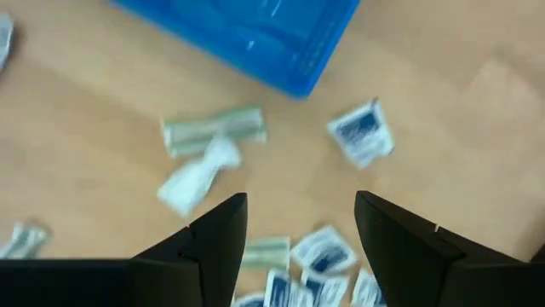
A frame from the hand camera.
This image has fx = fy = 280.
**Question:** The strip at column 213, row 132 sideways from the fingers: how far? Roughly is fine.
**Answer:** 3 inches left

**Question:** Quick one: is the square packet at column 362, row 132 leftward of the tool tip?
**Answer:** No

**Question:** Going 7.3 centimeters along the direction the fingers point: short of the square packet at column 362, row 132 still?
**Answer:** Yes

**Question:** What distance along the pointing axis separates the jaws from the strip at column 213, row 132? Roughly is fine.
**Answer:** 5 inches

